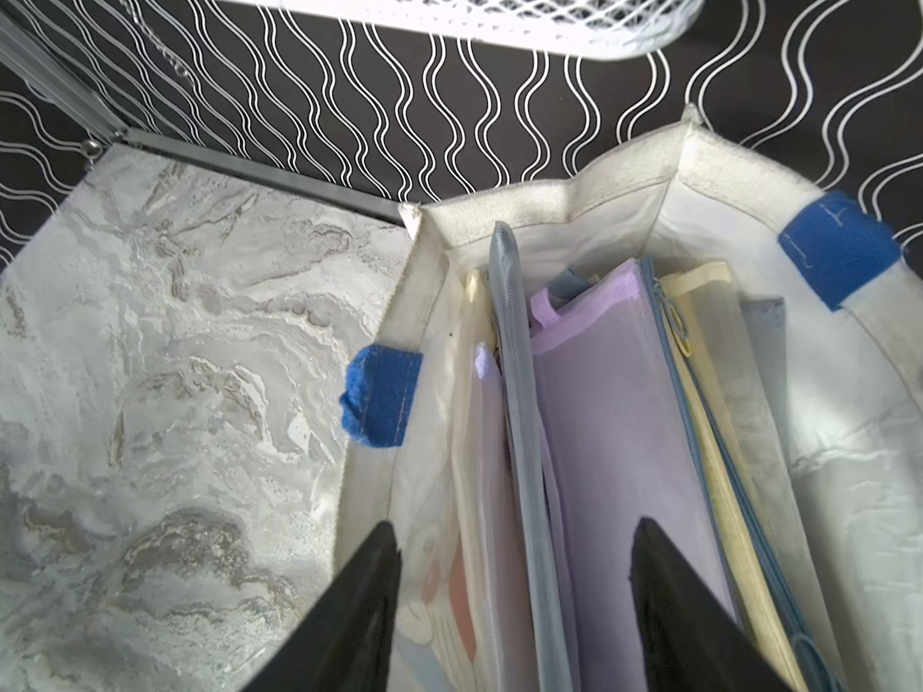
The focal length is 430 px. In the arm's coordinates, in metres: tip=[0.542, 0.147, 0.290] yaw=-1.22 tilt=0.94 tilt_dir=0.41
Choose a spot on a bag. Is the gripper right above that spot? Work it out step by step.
Bag: at (850, 425)
Going straight down, the gripper lands at: (545, 542)
Error right in the image: about 0.138 m
Error up in the image: about 0.045 m
Image right, in the arm's axes = (cos(yaw), sin(yaw)) = (cos(-1.22), sin(-1.22)) = (0.344, -0.939)
Image up, in the arm's axes = (-sin(yaw), cos(yaw)) = (0.939, 0.344)
Move = error right * image right + error up * image up = 0.138 * (0.344, -0.939) + 0.045 * (0.939, 0.344) = (0.090, -0.114) m
Target = tip + move = (0.542, 0.147) + (0.090, -0.114) = (0.632, 0.033) m
Length of the move = sqrt(0.090^2 + (-0.114)^2) = 0.145 m
Lined up (within 0.02 m)? 0.145 >= 0.02, so no
